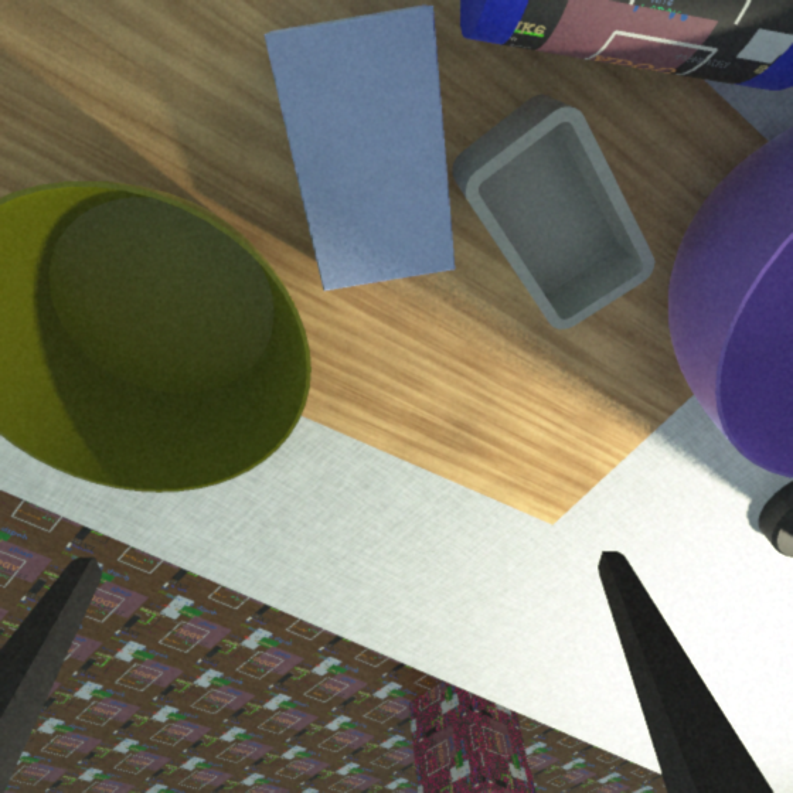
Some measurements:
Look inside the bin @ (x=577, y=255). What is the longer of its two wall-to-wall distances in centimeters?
9.2
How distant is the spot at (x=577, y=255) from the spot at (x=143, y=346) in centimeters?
25.9
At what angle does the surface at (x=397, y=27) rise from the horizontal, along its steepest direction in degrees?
0
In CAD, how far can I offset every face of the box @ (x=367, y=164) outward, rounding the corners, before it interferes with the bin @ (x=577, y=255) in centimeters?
0.7
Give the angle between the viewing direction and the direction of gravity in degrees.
35
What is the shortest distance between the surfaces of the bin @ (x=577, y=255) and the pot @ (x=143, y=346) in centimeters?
9.6
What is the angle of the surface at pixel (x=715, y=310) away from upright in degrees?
1
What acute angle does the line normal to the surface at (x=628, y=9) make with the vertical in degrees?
30
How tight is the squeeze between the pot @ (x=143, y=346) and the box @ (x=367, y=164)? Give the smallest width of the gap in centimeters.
1.9
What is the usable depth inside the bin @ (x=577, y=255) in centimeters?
3.3
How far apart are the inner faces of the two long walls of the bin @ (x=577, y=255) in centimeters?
5.0
